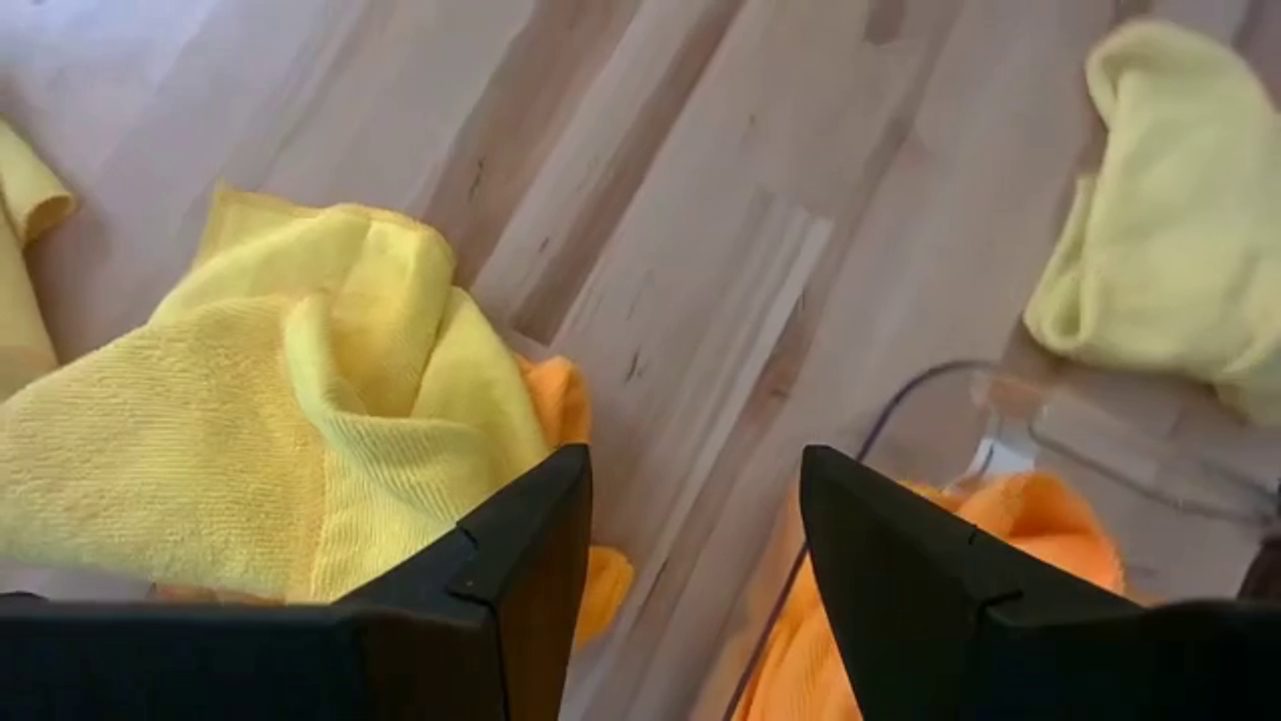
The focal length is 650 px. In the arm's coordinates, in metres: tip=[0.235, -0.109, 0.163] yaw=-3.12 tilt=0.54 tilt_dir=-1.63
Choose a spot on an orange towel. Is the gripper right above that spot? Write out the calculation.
Orange towel: at (1025, 507)
Where the gripper would land: (653, 487)
Gap right in the picture ≈ 0.120 m
Gap up in the picture ≈ -0.009 m
Picture right, in the arm's axes = (cos(yaw), sin(yaw)) = (cos(-3.12), sin(-3.12)) = (-1.000, -0.022)
Picture up, in the arm's axes = (-sin(yaw), cos(yaw)) = (0.022, -1.000)
Move = gap right * picture right + gap up * picture up = 0.120 * (-1.000, -0.022) + (-0.009) * (0.022, -1.000) = (-0.120, 0.006) m
Target = tip + move = (0.235, -0.109) + (-0.120, 0.006) = (0.115, -0.103) m
Distance to move = sqrt((-0.120)^2 + 0.006^2) = 0.120 m
Lined up (within 0.02 m)? 0.120 >= 0.02, so no
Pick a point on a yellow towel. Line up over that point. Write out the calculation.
Yellow towel: at (1157, 291)
Where the gripper would land: (653, 487)
Gap right in the picture ≈ 0.210 m
Gap up in the picture ≈ 0.077 m
Picture right, in the arm's axes = (cos(yaw), sin(yaw)) = (cos(-3.12), sin(-3.12)) = (-1.000, -0.022)
Picture up, in the arm's axes = (-sin(yaw), cos(yaw)) = (0.022, -1.000)
Move = gap right * picture right + gap up * picture up = 0.210 * (-1.000, -0.022) + 0.077 * (0.022, -1.000) = (-0.208, -0.082) m
Target = tip + move = (0.235, -0.109) + (-0.208, -0.082) = (0.027, -0.191) m
Distance to move = sqrt((-0.208)^2 + (-0.082)^2) = 0.224 m
Lined up to begin with (within 0.02 m)? 0.224 >= 0.02, so no
